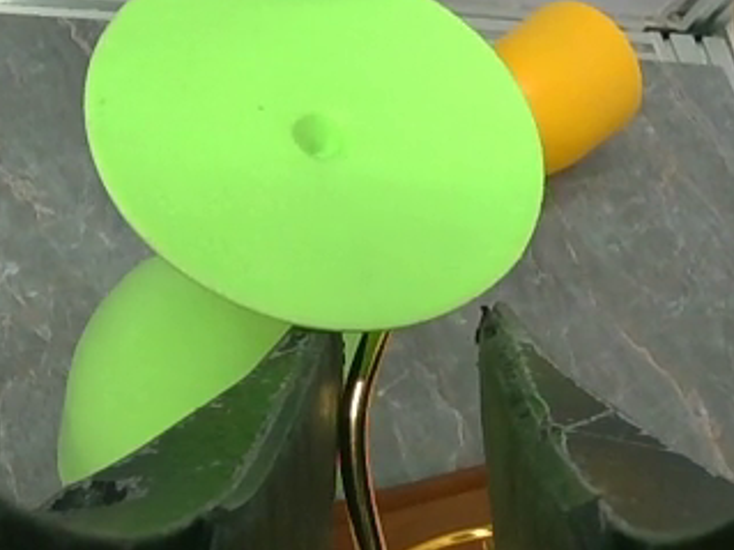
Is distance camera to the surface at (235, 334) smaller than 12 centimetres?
Nope.
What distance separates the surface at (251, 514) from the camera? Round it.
7 centimetres.
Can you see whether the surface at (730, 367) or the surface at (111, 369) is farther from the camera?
The surface at (730, 367).
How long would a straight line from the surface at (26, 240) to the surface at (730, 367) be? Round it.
37 centimetres.
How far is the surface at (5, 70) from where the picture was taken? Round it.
44 centimetres.
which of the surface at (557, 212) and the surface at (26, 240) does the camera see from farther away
The surface at (557, 212).
